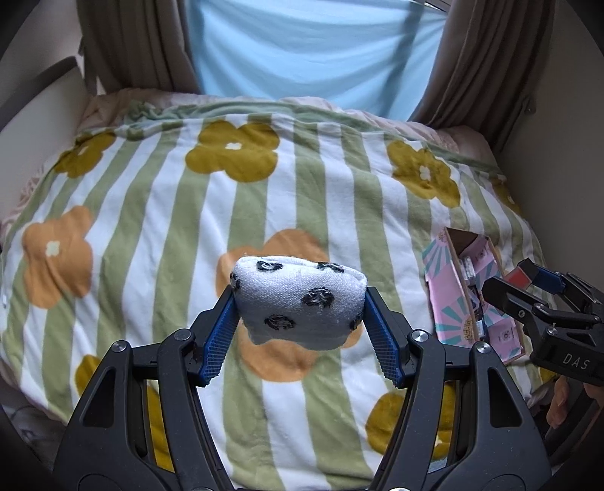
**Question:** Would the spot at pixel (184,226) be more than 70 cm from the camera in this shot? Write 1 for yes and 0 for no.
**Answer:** 0

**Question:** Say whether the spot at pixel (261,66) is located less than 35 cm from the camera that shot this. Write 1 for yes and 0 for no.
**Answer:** 0

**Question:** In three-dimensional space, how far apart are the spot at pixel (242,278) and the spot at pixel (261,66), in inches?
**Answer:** 41 in

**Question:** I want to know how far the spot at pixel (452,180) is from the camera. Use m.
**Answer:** 0.62 m

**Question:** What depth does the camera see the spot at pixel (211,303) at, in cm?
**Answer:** 37 cm

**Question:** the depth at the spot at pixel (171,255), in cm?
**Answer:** 40 cm

